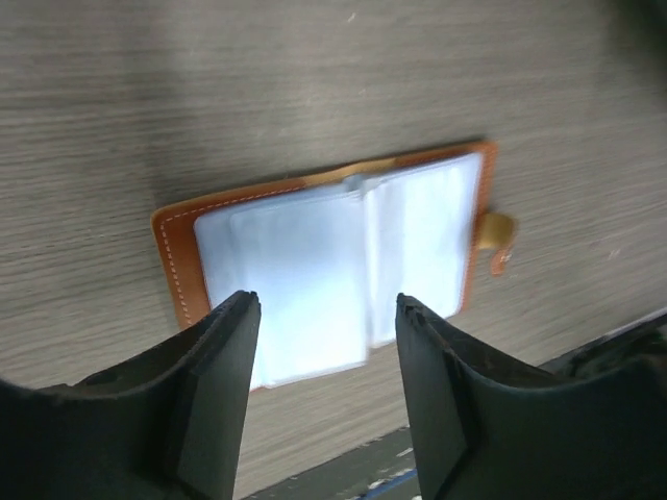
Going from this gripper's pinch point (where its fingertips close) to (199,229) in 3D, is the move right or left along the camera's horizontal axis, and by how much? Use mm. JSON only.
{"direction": "left", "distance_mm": 46}

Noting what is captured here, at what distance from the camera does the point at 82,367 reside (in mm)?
158

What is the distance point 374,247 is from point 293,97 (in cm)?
7.4

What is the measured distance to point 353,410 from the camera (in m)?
0.252

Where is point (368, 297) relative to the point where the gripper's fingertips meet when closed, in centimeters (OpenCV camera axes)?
(2.0, 0.4, 4.8)

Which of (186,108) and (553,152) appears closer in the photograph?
(186,108)

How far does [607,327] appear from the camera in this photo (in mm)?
370

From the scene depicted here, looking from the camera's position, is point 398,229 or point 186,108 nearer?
point 186,108

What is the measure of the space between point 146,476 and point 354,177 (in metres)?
0.132

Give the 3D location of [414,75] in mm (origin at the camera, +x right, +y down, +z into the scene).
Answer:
(32, -71, 165)

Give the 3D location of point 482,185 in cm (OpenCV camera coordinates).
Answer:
(7.5, -3.4, 20.6)

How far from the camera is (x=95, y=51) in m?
0.116

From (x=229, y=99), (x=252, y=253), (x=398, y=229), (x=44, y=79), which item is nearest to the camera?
(x=44, y=79)

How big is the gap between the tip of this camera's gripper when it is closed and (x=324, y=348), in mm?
57

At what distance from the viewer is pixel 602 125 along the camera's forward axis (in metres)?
0.233

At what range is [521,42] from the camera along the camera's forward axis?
181 mm

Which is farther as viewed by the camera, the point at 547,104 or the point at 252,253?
the point at 547,104

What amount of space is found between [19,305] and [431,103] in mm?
174

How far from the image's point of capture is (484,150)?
19.7cm

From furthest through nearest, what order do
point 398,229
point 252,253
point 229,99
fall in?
1. point 398,229
2. point 252,253
3. point 229,99

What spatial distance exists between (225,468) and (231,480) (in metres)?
0.011

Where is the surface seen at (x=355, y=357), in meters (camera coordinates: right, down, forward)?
(0.011, 0.054, 0.210)

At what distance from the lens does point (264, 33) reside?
5.24 inches

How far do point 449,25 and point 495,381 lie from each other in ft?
0.485

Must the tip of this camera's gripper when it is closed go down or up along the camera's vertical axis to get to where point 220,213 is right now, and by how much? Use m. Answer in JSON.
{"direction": "up", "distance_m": 0.032}

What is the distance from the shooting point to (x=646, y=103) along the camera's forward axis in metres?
0.242

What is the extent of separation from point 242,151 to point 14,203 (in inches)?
2.85
